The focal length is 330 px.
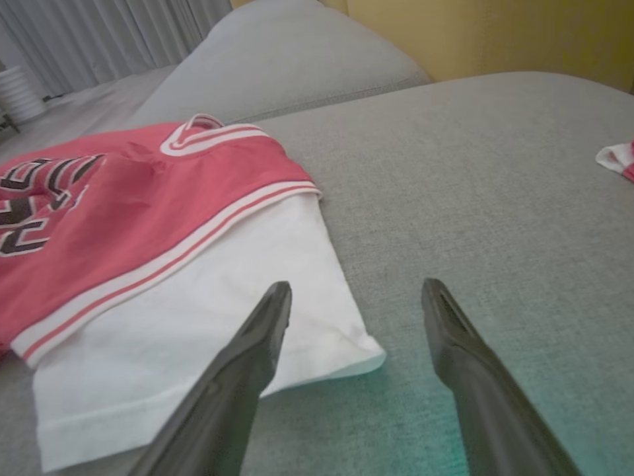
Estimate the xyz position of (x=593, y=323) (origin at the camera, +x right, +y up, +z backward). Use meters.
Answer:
(0.107, -0.033, -0.112)

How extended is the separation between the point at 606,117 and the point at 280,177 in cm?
24.8

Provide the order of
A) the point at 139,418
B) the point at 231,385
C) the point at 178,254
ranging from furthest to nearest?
the point at 178,254
the point at 139,418
the point at 231,385

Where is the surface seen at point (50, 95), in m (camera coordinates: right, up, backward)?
(-2.527, 1.350, -3.374)

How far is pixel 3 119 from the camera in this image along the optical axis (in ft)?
8.061

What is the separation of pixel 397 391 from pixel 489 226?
0.098 metres

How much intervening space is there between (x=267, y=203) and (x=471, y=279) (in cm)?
11.6

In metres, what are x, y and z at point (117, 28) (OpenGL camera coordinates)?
(-1.736, 1.827, -3.095)

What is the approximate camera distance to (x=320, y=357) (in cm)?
11.4

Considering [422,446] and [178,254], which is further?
[178,254]

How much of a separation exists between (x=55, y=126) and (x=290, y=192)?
288.4 centimetres

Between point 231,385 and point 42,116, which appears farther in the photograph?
point 42,116

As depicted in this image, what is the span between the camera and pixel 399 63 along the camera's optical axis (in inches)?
21.86

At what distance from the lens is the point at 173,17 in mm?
3070

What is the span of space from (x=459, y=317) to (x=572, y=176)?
0.156 metres

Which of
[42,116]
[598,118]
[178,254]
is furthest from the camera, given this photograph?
[42,116]

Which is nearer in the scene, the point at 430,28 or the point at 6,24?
the point at 430,28

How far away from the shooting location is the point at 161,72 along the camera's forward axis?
10.110ft

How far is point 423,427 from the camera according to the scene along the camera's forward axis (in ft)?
0.334

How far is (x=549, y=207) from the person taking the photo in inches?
6.36

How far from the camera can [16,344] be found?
14.6 cm

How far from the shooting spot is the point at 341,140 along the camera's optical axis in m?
0.267

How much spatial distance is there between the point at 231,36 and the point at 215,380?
109.9 centimetres
